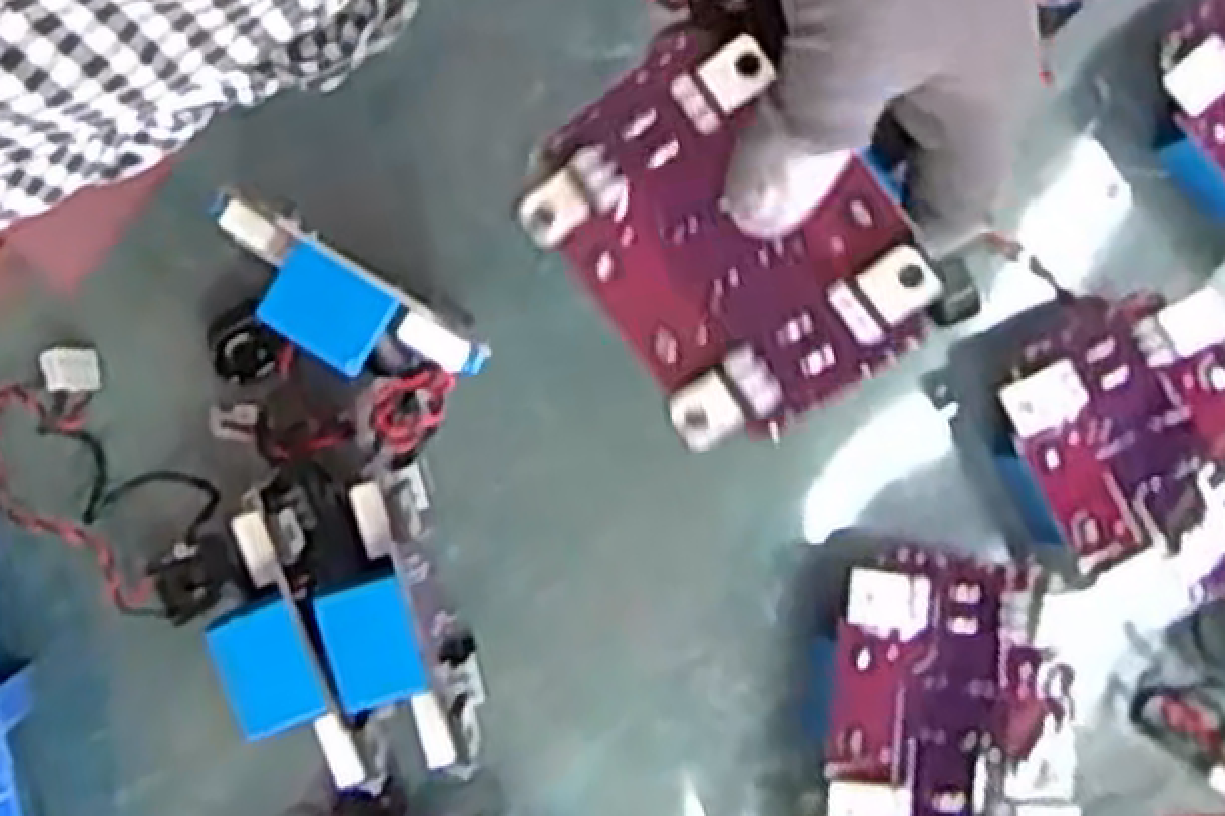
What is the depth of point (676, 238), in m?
0.401
